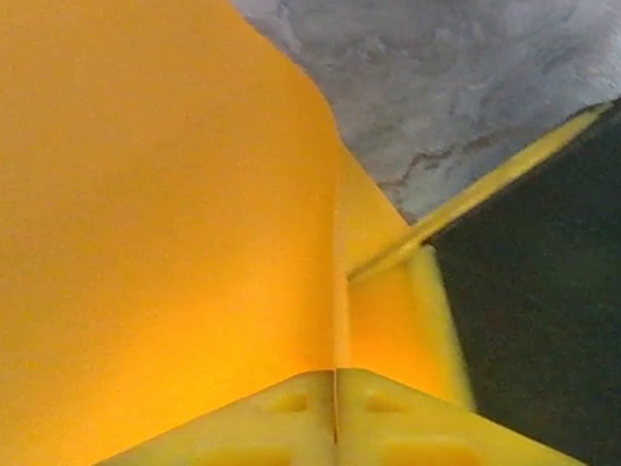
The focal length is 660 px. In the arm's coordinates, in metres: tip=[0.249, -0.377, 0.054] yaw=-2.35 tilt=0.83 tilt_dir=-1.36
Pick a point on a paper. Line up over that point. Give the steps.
Paper: at (27, 176)
Where the gripper would land: (235, 384)
Error right in the picture ≈ -0.039 m
Error up in the picture ≈ 0.035 m
Picture right, in the arm's axes = (cos(yaw), sin(yaw)) = (cos(-2.35), sin(-2.35)) = (-0.703, -0.711)
Picture up, in the arm's axes = (-sin(yaw), cos(yaw)) = (0.711, -0.703)
Move = error right × picture right + error up × picture up = -0.039 × (-0.703, -0.711) + 0.035 × (0.711, -0.703) = (0.052, 0.003) m
Target = tip + move = (0.249, -0.377) + (0.052, 0.003) = (0.301, -0.374) m
Length of the move = √(0.052² + 0.003²) = 0.052 m
Lined up before the move (within 0.02 m)? 0.052 ≥ 0.02, so no
